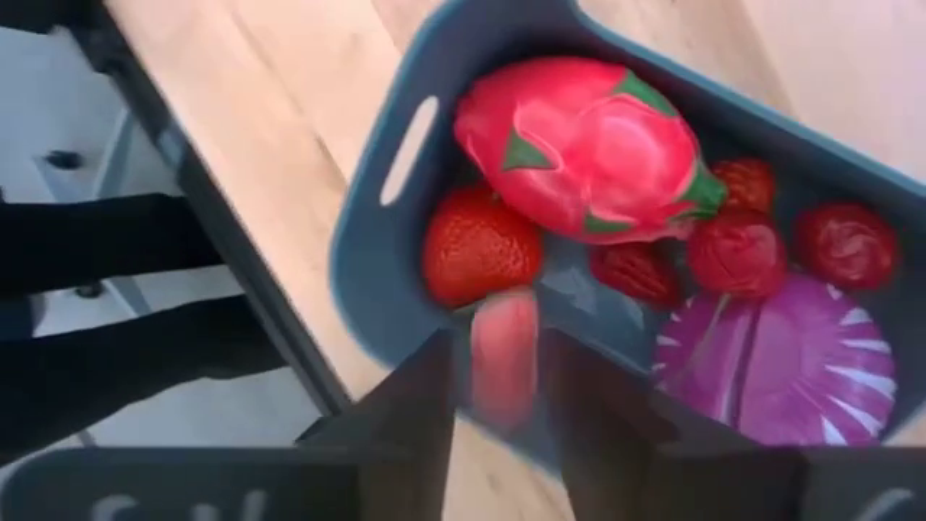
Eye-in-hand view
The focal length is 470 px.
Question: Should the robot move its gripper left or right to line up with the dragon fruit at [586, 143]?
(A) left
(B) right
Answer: B

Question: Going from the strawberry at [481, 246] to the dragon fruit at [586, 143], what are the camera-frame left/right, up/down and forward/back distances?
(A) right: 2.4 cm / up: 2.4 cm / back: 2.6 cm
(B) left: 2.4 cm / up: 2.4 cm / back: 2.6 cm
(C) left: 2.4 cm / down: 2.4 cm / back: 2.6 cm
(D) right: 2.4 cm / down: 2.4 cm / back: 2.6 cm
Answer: A

